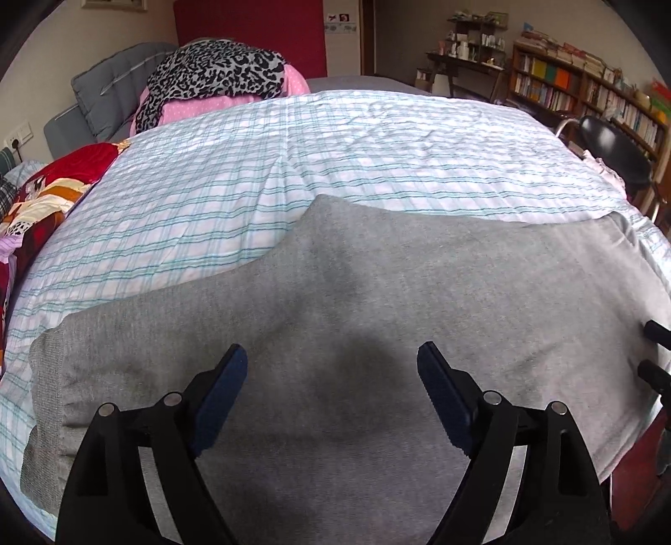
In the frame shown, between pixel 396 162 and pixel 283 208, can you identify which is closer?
pixel 283 208

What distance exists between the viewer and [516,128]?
48.5 centimetres

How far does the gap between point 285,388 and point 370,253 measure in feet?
0.35

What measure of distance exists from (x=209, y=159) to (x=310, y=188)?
0.706ft

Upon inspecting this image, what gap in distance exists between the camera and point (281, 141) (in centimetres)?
39.5

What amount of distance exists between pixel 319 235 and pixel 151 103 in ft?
4.24

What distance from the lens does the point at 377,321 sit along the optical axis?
0.491 feet

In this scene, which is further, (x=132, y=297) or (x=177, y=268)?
(x=177, y=268)

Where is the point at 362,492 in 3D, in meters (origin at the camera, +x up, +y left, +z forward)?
(-0.099, -0.014, 0.087)

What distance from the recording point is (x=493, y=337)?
0.447 feet

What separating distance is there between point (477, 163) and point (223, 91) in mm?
877

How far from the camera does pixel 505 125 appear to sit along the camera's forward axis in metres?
0.48

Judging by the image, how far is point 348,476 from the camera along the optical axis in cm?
9.2

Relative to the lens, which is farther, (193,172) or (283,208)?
(193,172)

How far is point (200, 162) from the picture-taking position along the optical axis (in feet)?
1.17

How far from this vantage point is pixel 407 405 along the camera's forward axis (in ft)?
0.38

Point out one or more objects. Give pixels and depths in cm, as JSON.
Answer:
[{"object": "pants", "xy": [378, 319], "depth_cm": 15.0}, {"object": "checked bedspread", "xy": [378, 126], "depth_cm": 44.1}, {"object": "leopard-print cloth", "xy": [218, 71], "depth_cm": 65.4}]

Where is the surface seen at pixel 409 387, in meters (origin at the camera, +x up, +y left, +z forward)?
(-0.058, -0.040, 0.122)
